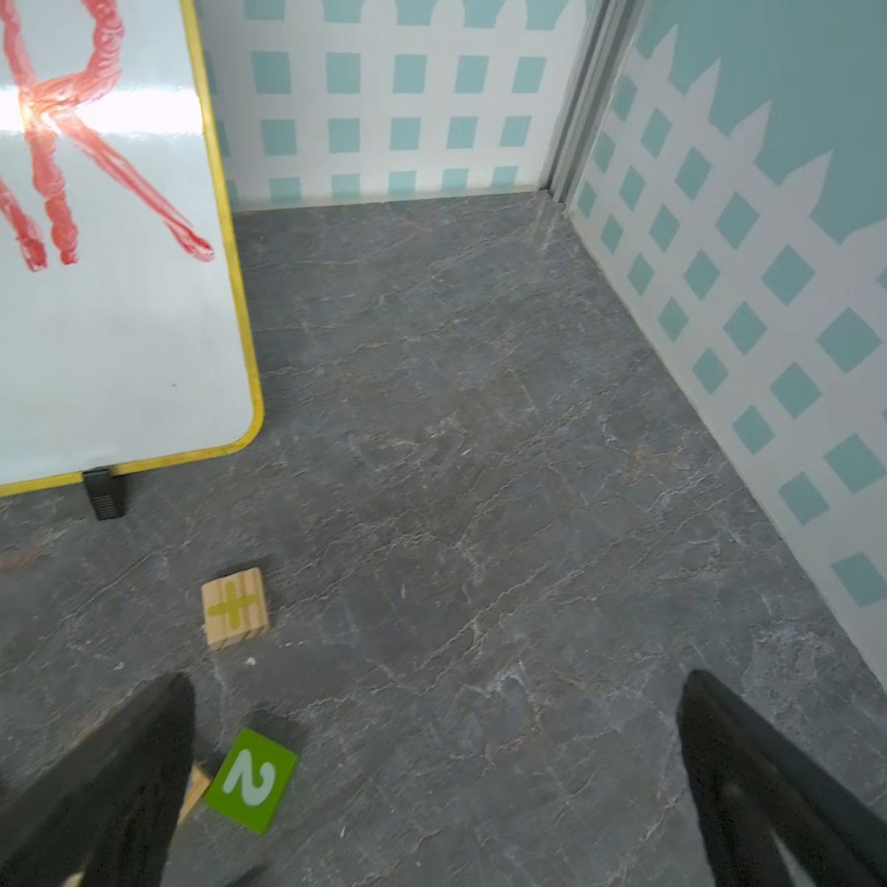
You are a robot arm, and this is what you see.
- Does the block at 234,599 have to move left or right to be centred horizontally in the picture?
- right
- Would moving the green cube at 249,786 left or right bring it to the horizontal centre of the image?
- right
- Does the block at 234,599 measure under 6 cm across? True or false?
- true
